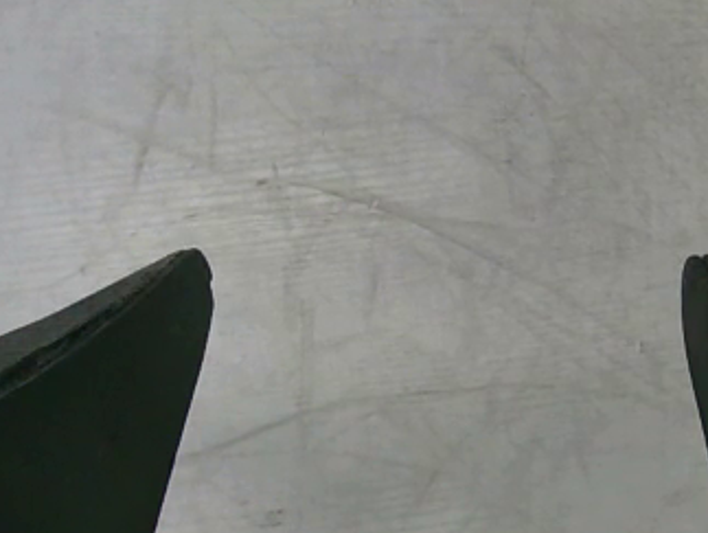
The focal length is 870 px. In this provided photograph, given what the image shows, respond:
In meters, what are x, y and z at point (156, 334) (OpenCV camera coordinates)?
(-0.028, 0.009, 0.131)

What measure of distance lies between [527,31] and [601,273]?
11.0 cm

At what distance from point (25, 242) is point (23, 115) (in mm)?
50

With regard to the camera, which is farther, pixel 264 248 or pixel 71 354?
pixel 264 248

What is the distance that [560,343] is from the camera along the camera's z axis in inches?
14.10

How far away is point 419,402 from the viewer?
1.164 feet

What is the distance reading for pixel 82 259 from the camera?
13.87 inches

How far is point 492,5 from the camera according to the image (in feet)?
1.20

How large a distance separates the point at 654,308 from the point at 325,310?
0.14 m

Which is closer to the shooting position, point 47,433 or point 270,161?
point 47,433

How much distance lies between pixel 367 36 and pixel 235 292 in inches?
4.69

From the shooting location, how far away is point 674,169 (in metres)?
0.36

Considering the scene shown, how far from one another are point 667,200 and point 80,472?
0.31 metres

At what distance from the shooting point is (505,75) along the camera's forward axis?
36.4cm

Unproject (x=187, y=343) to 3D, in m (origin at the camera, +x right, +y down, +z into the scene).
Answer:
(-0.026, 0.012, 0.144)

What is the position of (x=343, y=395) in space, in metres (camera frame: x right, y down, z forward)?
(-0.003, 0.051, 0.354)

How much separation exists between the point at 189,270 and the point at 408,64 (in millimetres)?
240

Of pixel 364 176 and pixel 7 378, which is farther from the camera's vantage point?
pixel 364 176

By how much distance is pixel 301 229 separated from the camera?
35.6 cm

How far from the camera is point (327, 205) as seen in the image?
35.7 cm

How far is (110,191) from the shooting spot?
0.35 metres
